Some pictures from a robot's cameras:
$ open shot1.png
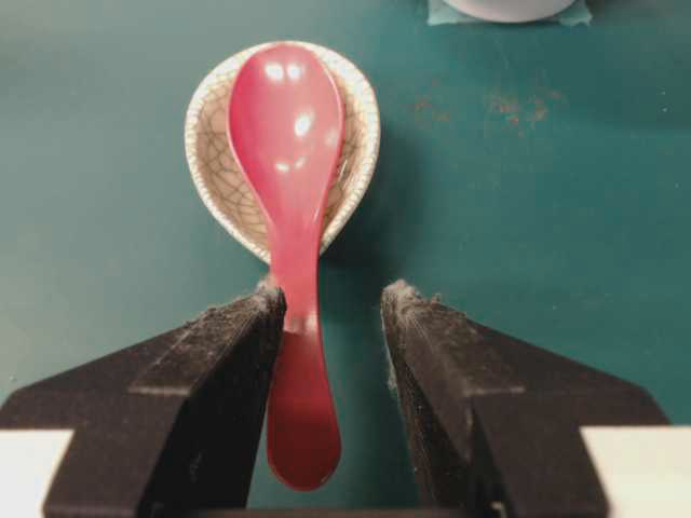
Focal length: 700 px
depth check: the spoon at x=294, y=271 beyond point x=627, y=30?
no
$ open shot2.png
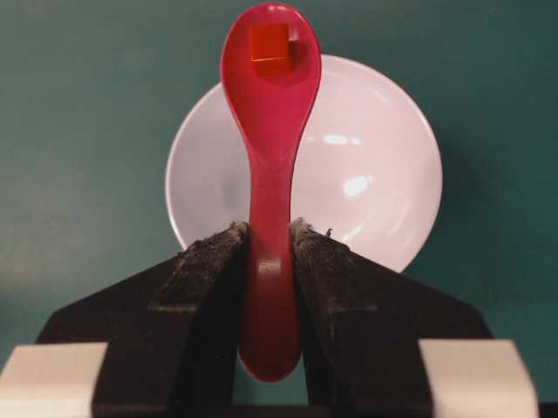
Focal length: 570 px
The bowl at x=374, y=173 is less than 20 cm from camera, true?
no
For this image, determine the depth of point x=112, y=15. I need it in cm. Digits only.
44.9
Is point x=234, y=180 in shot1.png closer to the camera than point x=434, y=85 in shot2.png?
yes
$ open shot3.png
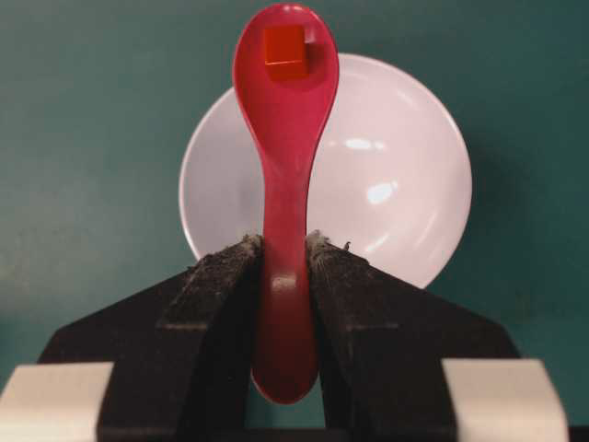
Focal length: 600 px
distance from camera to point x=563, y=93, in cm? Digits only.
38.8
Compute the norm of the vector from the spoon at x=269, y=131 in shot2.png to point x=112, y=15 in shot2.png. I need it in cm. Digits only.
33.9
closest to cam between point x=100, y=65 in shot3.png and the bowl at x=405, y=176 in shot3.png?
bowl at x=405, y=176 in shot3.png
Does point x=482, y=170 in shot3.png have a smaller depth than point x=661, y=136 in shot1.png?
no
